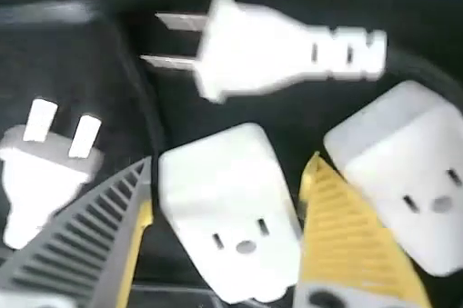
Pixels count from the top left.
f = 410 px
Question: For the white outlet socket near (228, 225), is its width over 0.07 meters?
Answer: no

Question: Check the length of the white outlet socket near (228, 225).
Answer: about 0.050 meters

